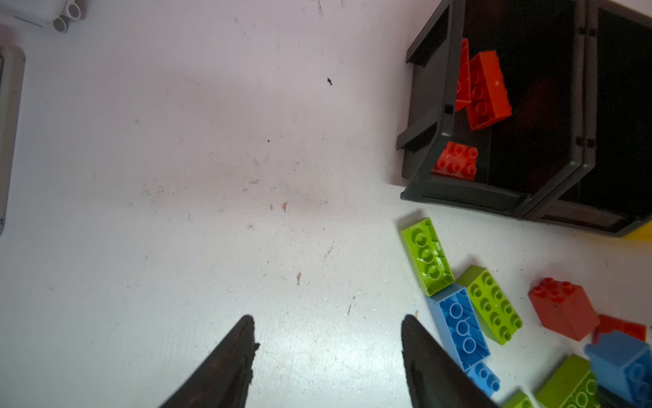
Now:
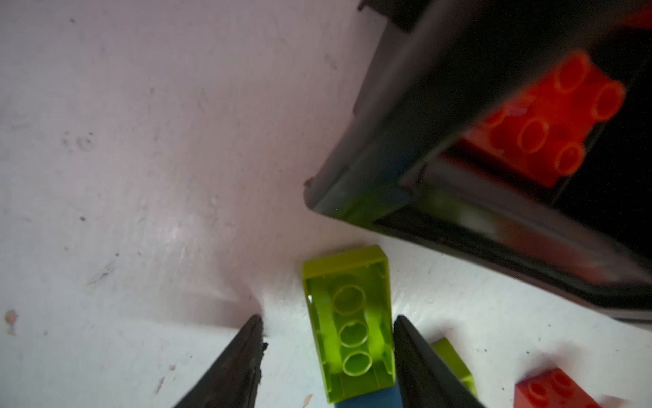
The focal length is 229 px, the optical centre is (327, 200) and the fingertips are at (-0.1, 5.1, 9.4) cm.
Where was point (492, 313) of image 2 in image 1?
[489, 247]
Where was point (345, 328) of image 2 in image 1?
[424, 254]
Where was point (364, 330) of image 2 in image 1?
[432, 254]
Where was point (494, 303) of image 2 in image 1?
[487, 241]
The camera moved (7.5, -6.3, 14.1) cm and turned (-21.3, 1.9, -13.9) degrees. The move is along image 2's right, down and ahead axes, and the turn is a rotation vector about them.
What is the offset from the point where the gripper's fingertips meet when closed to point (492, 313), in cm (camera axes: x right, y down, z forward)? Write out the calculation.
Match in image 1: (489, 247)
Lens distortion: small
With the camera's turn undone = (489, 247) rotated by (21.3, -1.9, 13.9) degrees = (467, 196)
Parallax in y = 196 - 313 = -117 px
Pixels from centre = 196 - 200 = -4 px
Depth = (focal length * move down - pixels from centre * move ahead) / parallax = (229 * (-6.3) - (-4) * 14.1) / (-117) = (-1442.7 - (-56.4)) / (-117) = -1386.3 / (-117) = 11.8 cm
Right of the camera ≈ 8.5 cm
Down from the camera ≈ 5.4 cm
From the fingertips = (right, down, depth) - fingertips = (8.5, 5.4, 11.8) - (-0.1, 5.1, 9.4) = (8.6, 0.3, 2.4) cm
Would closing now pinch that exact spot? no
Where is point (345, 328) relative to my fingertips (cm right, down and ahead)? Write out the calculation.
Match in image 1: (424, 254)
Lens distortion: small
With the camera's turn undone = (424, 254) rotated by (21.3, -1.9, 13.9) degrees = (407, 188)
Parallax in y = 188 - 328 = -140 px
Pixels from centre = 188 - 200 = -12 px
Depth = (focal length * move down - pixels from centre * move ahead) / parallax = (229 * (-6.3) - (-12) * 14.1) / (-140) = (-1442.7 - (-169.2)) / (-140) = -1273.5 / (-140) = 9.1 cm
Right of the camera ≈ 0.7 cm
Down from the camera ≈ 4.7 cm
From the fingertips = (right, down, depth) - fingertips = (0.7, 4.7, 9.1) - (-0.1, 5.1, 9.4) = (0.8, -0.4, -0.3) cm
Would closing now pinch that exact spot? yes
